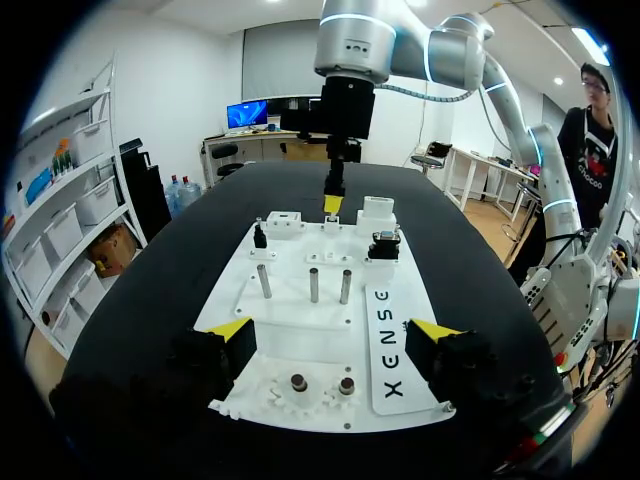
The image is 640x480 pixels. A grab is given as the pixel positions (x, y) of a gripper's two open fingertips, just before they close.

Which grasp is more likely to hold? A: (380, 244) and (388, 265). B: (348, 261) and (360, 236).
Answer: A

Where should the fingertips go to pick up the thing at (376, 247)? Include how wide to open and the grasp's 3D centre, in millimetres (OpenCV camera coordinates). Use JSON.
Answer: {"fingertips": [[352, 255], [411, 254]], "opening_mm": 81, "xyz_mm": [68, 14, 262]}

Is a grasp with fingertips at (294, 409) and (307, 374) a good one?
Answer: Yes

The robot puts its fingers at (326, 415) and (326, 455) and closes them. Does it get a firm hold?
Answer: No

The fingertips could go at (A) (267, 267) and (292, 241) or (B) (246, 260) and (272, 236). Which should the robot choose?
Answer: B

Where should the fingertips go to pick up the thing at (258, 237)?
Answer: [[248, 250], [275, 245]]

